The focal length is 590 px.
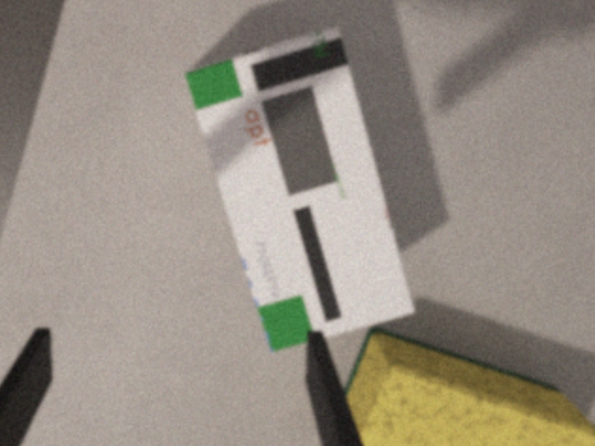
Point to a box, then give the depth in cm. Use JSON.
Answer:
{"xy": [302, 187], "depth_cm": 22.8}

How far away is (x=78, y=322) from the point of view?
0.286 m

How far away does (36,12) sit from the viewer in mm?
242

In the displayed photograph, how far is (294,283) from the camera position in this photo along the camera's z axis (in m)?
0.239

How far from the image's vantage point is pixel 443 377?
279mm

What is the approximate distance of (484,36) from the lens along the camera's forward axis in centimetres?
27.2

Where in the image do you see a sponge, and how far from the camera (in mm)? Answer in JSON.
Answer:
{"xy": [471, 439], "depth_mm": 283}

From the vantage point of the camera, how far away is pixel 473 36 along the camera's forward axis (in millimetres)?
271
